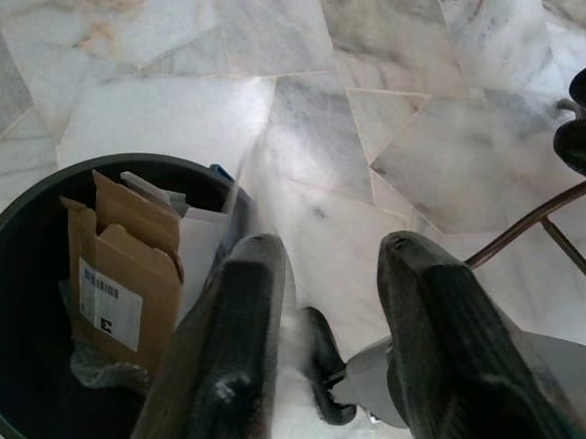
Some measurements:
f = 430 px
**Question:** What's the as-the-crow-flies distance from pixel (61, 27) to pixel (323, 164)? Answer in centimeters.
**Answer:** 50.5

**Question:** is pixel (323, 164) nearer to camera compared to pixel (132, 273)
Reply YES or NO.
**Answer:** NO

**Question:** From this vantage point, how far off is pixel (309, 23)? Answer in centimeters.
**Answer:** 86.1

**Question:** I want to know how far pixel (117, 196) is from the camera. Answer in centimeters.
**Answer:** 39.4

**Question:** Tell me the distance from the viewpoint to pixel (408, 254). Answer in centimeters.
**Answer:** 8.2

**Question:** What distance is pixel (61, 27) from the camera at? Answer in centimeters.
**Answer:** 71.5

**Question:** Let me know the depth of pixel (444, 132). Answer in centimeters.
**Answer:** 90.4

